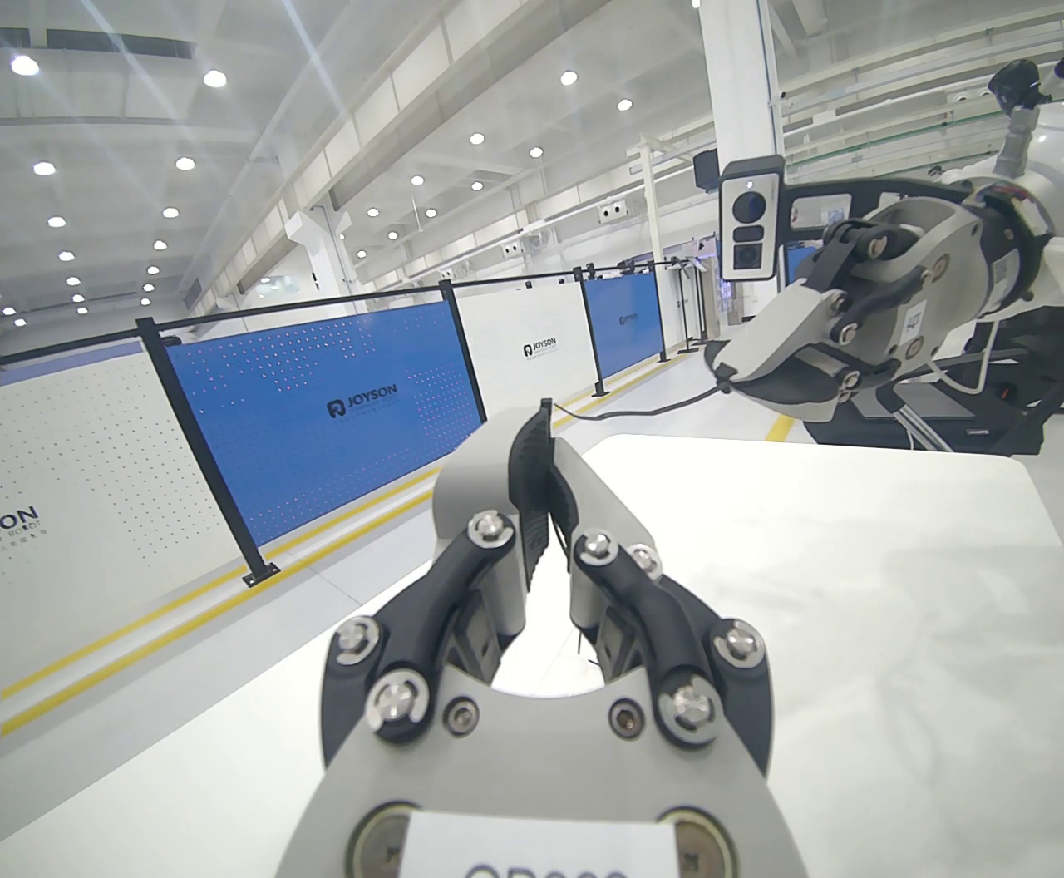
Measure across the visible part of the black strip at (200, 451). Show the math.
Real size ≈ 119.8 cm
Edge pixels: (136, 321), (264, 580)
Size in the image = √((264 − 136)² + (580 − 321)²) = 289 px
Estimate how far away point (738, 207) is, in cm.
22.9
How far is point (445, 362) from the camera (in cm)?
254.1
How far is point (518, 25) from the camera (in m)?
3.393
